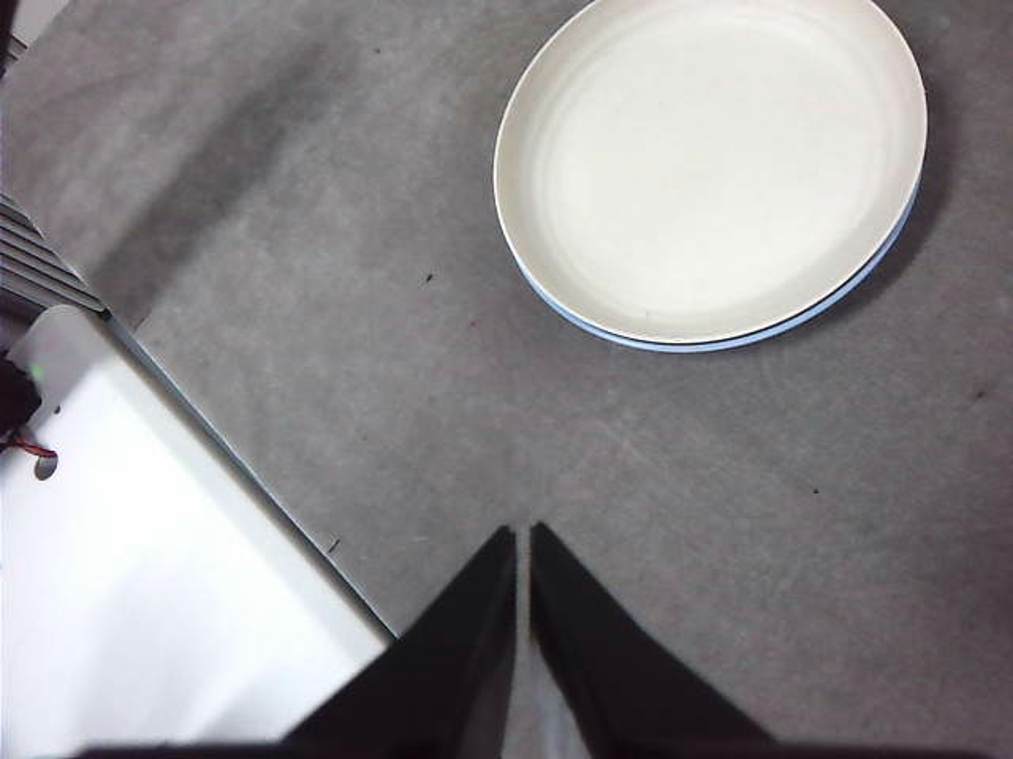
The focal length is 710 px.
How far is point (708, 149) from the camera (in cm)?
37.0
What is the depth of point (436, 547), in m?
0.360
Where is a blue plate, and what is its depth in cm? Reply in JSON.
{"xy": [738, 343], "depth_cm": 32.2}
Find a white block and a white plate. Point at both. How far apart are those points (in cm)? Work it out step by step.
White block: at (144, 601), depth ≈ 40.3 cm
White plate: at (713, 157), depth ≈ 36.8 cm
Offset in the image plane ≈ 39.2 cm
Depth offset = 40.3 − 36.8 = 3.5 cm
Total distance = √(offset in the image plane² + depth offset²) = √(39.2² + 3.5²) = 39.4 cm
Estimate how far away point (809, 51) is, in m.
0.359
